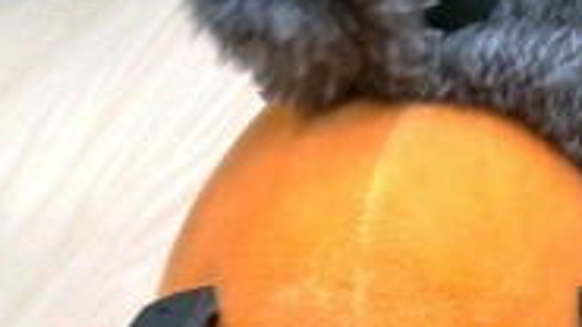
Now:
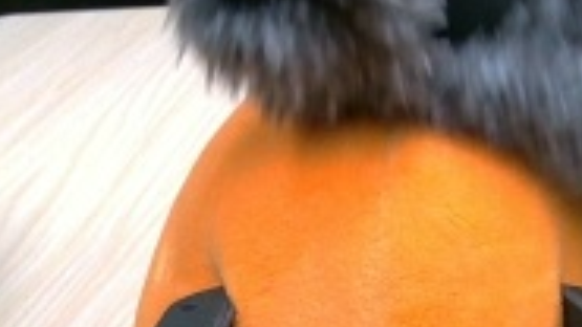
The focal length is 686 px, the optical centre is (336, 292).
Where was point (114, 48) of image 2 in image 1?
[67, 30]
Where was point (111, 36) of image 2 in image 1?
[63, 18]
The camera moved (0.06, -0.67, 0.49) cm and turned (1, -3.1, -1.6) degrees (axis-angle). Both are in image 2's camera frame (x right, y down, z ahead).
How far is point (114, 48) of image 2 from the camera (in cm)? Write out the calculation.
Match in image 1: (67, 30)
Lens distortion: small
Without the rotation = (67, 30) rotated by (-1, 3.1, 1.6) degrees = (118, 42)
Parallax in y = 42 - 48 = -6 px, too small to triangulate
Depth by eye ≈ 48.1 cm
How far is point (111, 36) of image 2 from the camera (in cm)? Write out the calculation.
Match in image 1: (63, 18)
Lens distortion: small
Without the rotation = (63, 18) rotated by (-1, 3.1, 1.6) degrees = (114, 30)
Parallax in y = 30 - 36 = -6 px, too small to triangulate
Depth by eye ≈ 49.9 cm
